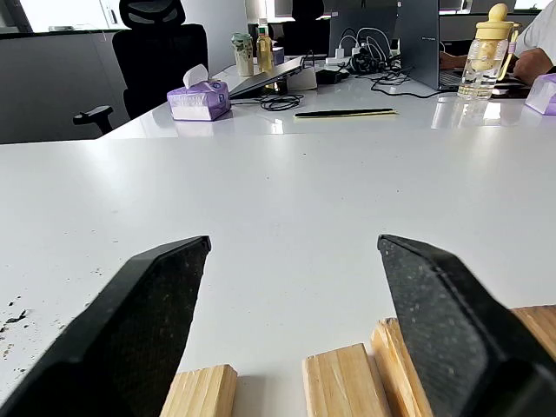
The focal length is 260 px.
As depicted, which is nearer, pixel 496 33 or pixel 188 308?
pixel 188 308

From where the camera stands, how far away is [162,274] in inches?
2.68

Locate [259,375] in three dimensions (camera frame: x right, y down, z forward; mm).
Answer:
(-15, 91, 158)

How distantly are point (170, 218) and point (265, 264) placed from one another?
0.145 m

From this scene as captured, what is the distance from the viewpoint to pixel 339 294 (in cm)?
21.1

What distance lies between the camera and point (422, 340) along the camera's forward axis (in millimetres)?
69

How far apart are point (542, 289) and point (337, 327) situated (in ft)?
0.560

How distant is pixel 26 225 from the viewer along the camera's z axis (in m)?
0.309

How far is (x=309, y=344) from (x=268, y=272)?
0.075m

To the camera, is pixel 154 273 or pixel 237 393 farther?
pixel 237 393

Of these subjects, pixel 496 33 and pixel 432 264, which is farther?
pixel 496 33

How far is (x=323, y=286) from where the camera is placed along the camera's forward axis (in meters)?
0.218

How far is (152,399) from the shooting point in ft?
0.206

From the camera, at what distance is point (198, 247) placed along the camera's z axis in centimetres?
9.2

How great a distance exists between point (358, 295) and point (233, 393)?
11.3 cm

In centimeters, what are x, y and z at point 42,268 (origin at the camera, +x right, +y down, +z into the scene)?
(-22.8, 4.1, 24.6)

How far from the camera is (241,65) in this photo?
0.952 meters

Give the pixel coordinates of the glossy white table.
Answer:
(287,200)
